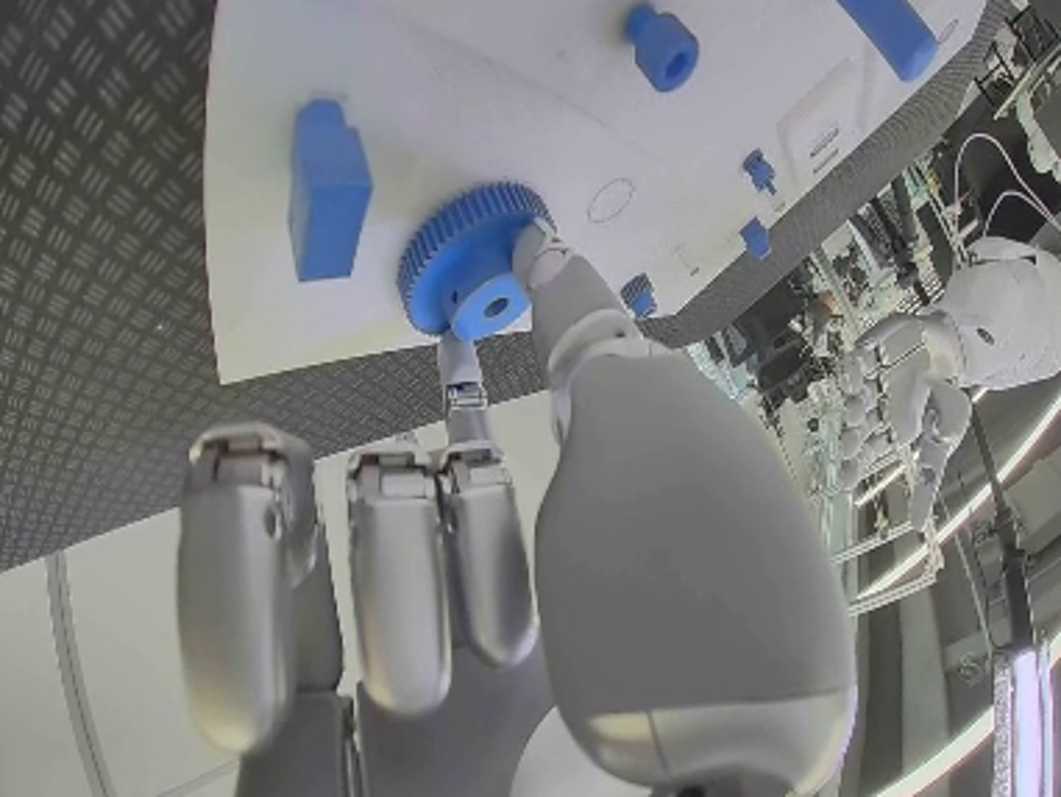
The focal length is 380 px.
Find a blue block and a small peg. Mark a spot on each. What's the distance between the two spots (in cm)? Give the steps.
Blue block: at (327, 185), depth ≈ 5.6 cm
Small peg: at (658, 45), depth ≈ 6.6 cm
Offset in the image plane ≈ 7.1 cm
Depth offset = 6.6 - 5.6 = 1.0 cm
Distance = √(offset in the image plane² + depth offset²) = √(7.1² + 1.0²) = 7.2 cm
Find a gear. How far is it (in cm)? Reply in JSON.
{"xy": [472, 257], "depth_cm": 11.8}
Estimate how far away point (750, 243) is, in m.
0.276
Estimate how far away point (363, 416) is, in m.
0.208
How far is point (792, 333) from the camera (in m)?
1.592
